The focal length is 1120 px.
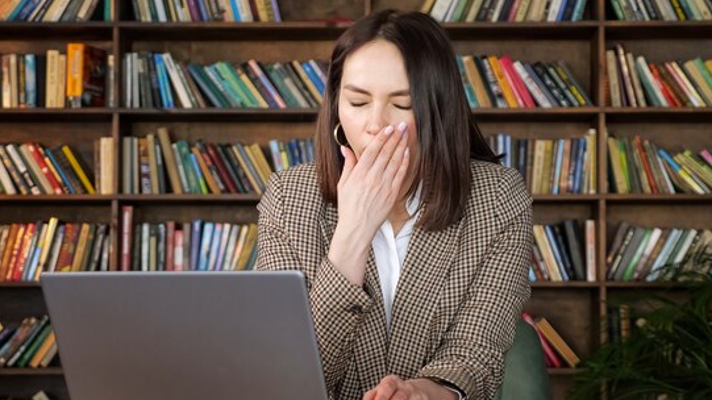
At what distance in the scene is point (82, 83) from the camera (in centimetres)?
400

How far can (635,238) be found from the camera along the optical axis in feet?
13.1

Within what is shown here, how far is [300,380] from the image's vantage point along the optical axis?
3.50ft

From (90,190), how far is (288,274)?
3172mm

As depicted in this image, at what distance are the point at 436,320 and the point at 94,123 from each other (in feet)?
9.10

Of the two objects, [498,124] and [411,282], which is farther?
[498,124]

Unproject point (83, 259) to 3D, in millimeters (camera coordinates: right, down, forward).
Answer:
(-976, 215, 4024)

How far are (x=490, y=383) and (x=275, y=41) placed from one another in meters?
2.79

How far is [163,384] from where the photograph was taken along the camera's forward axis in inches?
43.5

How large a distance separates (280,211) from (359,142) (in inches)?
7.8

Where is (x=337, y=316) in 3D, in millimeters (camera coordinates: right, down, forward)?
(-26, 164, 1571)

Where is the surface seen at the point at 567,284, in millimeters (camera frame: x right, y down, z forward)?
(743, 298, 3907)

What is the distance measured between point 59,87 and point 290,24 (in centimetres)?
87

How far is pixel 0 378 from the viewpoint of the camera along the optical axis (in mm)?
4208

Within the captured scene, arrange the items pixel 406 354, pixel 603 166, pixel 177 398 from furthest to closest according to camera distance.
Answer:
pixel 603 166, pixel 406 354, pixel 177 398

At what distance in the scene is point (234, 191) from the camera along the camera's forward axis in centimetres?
403

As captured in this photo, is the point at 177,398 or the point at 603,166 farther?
the point at 603,166

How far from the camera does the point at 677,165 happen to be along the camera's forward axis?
156 inches

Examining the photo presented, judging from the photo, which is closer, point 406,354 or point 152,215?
point 406,354

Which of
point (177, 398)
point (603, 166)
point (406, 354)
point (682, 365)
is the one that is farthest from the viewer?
point (603, 166)

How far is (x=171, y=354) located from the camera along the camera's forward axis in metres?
1.08

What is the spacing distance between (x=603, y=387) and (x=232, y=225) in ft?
4.65

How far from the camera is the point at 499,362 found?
1642 millimetres
